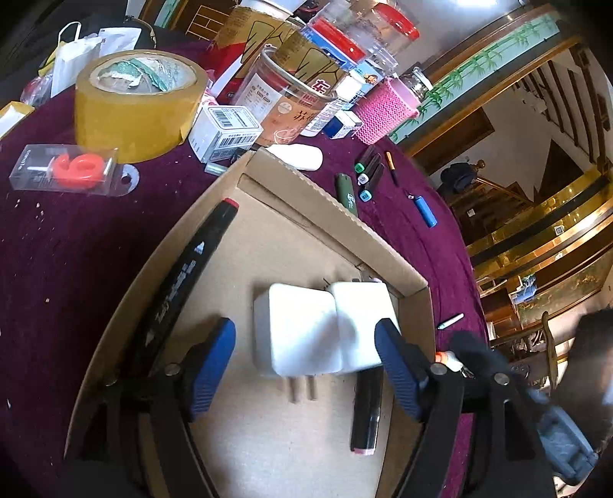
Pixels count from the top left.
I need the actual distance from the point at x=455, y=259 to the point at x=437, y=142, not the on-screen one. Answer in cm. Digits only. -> 473.7
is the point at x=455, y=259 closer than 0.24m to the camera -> nope
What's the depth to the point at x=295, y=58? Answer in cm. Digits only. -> 13.6
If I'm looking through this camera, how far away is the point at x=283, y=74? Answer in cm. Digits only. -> 14.4
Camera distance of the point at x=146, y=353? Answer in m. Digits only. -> 0.081
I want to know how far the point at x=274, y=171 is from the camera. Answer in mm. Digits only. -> 158
